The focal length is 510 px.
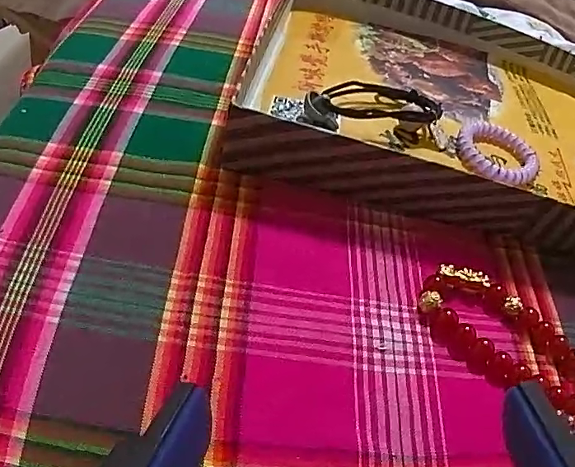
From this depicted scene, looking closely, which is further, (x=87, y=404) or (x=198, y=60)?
(x=198, y=60)

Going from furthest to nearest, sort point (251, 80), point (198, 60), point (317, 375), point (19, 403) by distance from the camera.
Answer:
1. point (198, 60)
2. point (251, 80)
3. point (317, 375)
4. point (19, 403)

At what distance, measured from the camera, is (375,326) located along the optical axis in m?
0.19

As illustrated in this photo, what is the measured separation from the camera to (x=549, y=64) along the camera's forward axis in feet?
1.25

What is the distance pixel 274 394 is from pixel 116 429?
0.05m

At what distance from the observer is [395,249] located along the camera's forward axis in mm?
219

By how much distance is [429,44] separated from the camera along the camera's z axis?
14.86 inches

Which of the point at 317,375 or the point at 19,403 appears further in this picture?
the point at 317,375

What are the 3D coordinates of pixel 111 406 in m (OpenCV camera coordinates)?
(-0.057, 0.054, 0.148)

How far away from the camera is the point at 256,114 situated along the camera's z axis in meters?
0.21

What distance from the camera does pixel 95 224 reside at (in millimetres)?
196

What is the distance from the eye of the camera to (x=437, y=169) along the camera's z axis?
0.21 m

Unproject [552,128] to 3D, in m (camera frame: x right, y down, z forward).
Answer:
(0.188, -0.078, 0.324)

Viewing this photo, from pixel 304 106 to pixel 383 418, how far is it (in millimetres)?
164

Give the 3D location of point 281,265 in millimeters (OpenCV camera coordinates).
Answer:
(-3, 13, 200)

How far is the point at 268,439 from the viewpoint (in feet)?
0.49

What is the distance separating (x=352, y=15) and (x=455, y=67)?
0.310 ft

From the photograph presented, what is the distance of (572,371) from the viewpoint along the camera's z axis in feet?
0.61

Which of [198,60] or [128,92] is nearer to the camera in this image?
[128,92]

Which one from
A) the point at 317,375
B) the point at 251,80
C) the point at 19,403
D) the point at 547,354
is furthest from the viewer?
the point at 251,80

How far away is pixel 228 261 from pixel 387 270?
0.217 feet

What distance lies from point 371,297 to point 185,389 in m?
0.10

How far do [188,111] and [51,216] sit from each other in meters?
0.10
